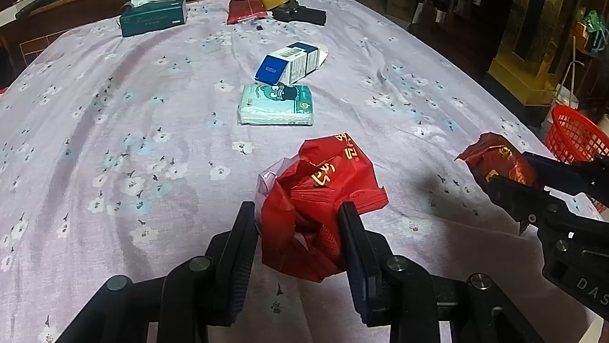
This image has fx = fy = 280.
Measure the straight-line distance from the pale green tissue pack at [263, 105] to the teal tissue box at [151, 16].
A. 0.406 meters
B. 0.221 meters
A.

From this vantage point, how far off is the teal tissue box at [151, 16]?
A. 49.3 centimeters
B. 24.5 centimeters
A.

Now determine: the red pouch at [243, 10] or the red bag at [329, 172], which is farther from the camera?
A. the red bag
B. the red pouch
B.

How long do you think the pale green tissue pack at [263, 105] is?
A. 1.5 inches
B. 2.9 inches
B.

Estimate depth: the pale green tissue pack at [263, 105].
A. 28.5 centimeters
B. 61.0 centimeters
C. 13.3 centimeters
A.

